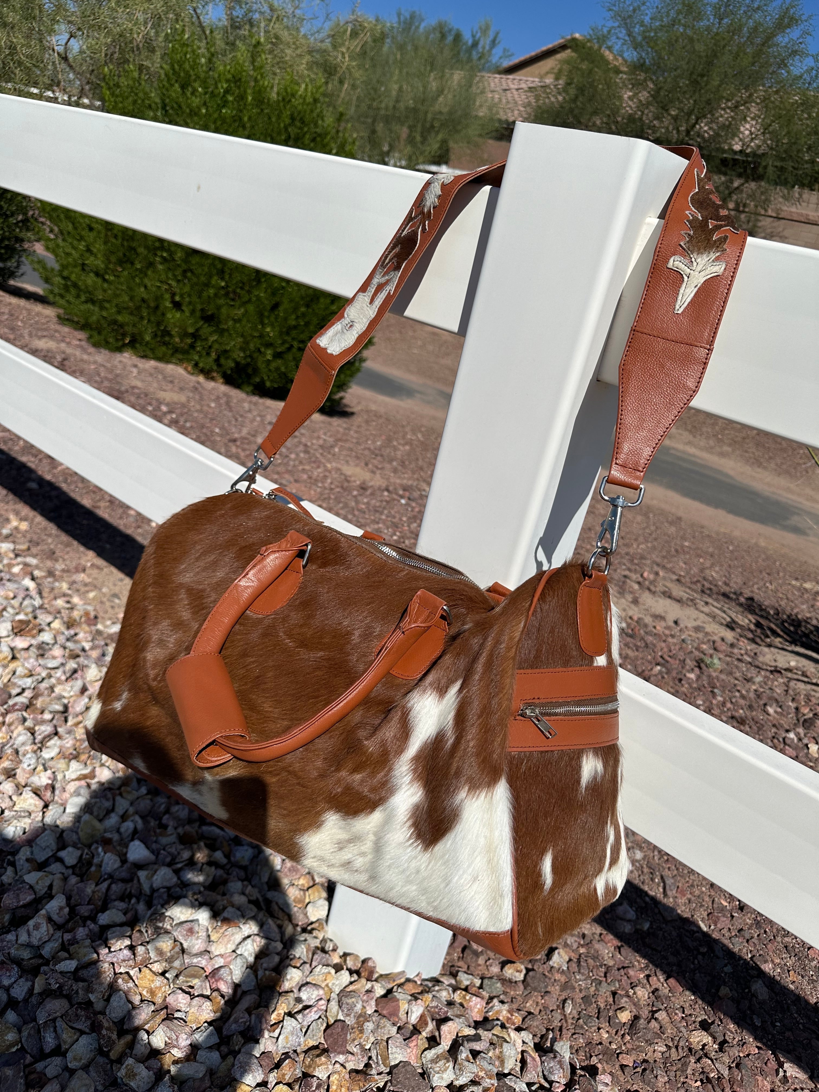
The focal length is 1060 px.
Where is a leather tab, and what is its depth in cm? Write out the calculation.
Position in the image: (205, 705)
Edge pixels: (193, 655), (220, 764)
Apparent span = √((220 − 193)² + (764 − 655)²) = 112 px
Physical span ≈ 10.3 cm
Distance = focal length × physical span ÷ apparent span = 1060 × 10.3 ÷ 112 = 97.5 cm
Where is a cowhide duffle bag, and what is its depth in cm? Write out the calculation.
Position in the image: (410, 651)
Edge pixels: (289, 853), (694, 149)
Apparent span = √((694 − 289)² + (853 − 149)²) = 812 px
Physical span ≈ 71.6 cm
Distance = focal length × physical span ÷ apparent span = 1060 × 71.6 ÷ 812 = 93.5 cm
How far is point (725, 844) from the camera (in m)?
1.040
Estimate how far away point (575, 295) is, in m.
0.953
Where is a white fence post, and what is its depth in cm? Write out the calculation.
Position in the image: (533, 380)
Edge pixels: (382, 957), (598, 138)
Apparent span = √((598 − 382)² + (957 − 138)²) = 847 px
Physical span ≈ 79.8 cm
Distance = focal length × physical span ÷ apparent span = 1060 × 79.8 ÷ 847 = 99.9 cm
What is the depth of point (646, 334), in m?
0.899
